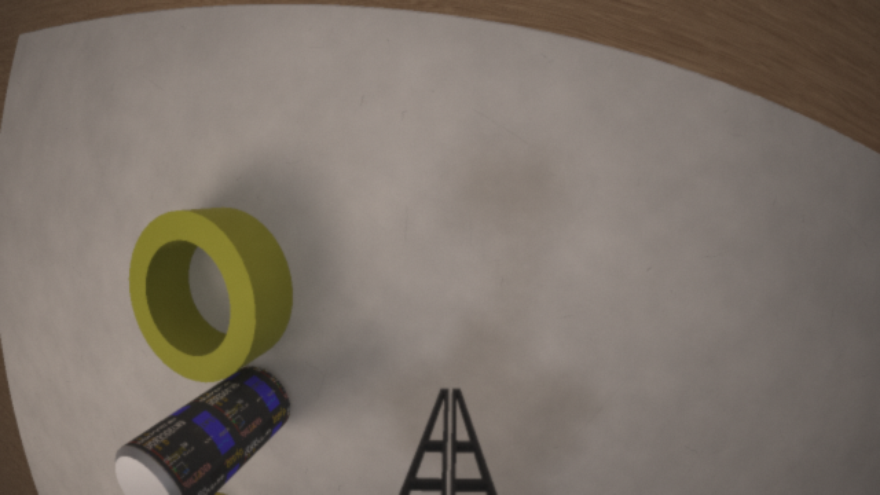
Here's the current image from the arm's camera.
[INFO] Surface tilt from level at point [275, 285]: 90°
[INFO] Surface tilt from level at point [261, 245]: 90°
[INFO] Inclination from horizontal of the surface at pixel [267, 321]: 90°
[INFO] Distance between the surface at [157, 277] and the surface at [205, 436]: 122 mm
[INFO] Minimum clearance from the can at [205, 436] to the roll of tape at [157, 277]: 5 mm
